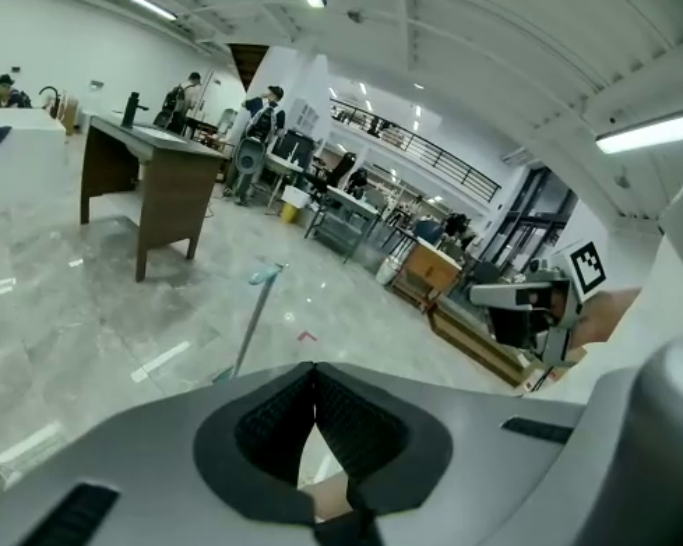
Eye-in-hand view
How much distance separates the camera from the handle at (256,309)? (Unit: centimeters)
46.0 centimeters from the camera.

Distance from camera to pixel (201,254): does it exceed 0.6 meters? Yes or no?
Yes.

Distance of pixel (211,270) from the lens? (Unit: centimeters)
Its depth is about 128.1 centimeters.

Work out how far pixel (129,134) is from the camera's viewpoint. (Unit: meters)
Maybe 0.545 meters.

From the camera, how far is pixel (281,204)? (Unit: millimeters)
Roughly 3132 millimeters.

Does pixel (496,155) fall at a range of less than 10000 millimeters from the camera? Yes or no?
Yes.

